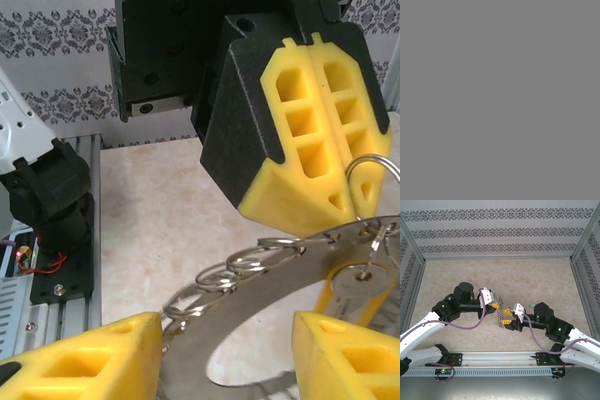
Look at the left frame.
> To grab the yellow key located at x=363, y=294, do I steer left or right? Use a full sentence.
With the gripper as reference, the yellow key located at x=363, y=294 sits to the right.
> I need the approach-axis distance from the fingertips to the yellow key located at x=363, y=294. Use a full sentence.
Ignoring sideways offset, the yellow key located at x=363, y=294 is ahead of the fingertips along the approach axis by 0.012 m.
